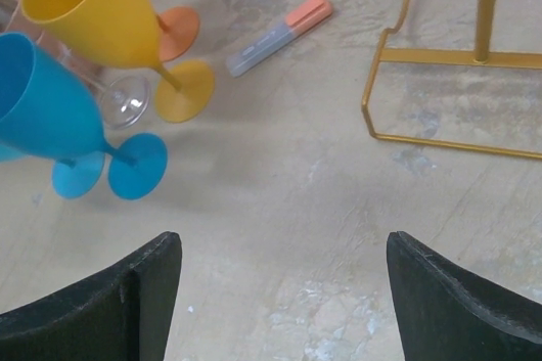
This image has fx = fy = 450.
how much left or right till im lined up with the blue goblet near (23, 100)
Measure in cm. -> left by 18.1 cm
depth from camera for the blue goblet near (23, 100)
Measure in cm. -> about 30.3 cm
